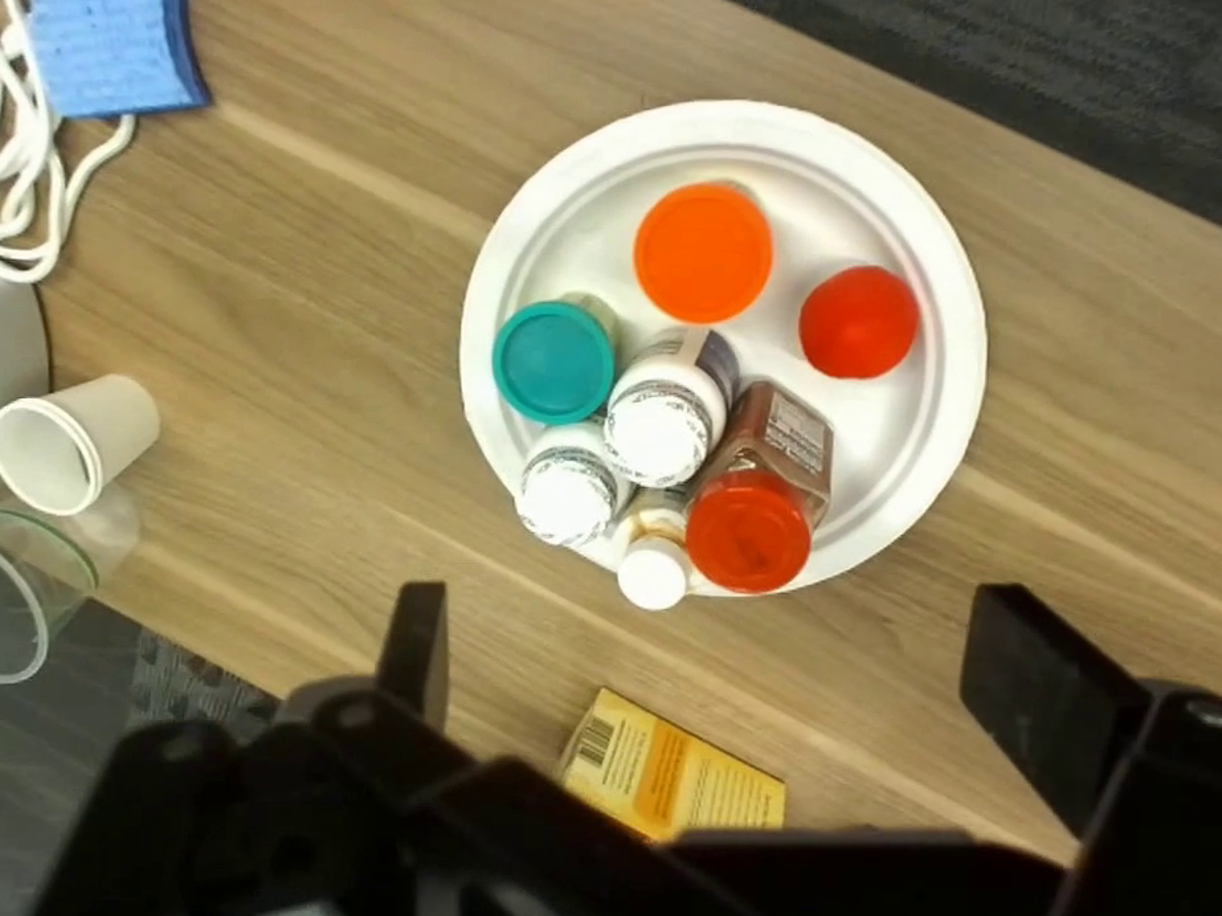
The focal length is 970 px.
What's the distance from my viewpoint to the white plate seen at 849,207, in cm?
37.7 centimetres from the camera.
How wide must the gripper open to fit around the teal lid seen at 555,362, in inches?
It's about 2.0 inches across.
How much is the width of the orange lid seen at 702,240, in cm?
It's about 5.0 centimetres across.
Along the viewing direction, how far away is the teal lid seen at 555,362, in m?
It's roughly 0.396 metres from the lens.
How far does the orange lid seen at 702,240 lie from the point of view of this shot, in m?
About 0.353 metres.
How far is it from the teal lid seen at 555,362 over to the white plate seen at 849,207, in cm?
The distance is about 12.9 centimetres.
